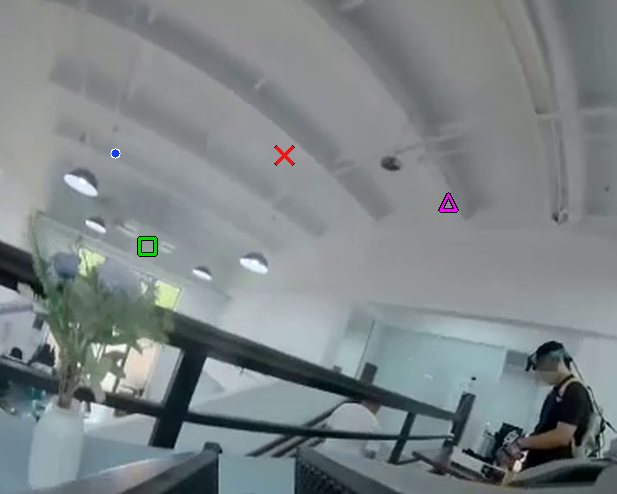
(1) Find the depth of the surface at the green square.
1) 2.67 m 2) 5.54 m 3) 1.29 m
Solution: 2
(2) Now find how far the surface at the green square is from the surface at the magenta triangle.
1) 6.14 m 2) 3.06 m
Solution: 1
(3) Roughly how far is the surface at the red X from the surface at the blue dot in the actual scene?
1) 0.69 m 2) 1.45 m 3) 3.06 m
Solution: 3
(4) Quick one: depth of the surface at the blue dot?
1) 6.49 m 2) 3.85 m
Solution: 2
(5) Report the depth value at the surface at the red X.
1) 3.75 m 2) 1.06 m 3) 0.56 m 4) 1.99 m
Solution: 1
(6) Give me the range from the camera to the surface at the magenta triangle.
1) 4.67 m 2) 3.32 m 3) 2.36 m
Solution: 2
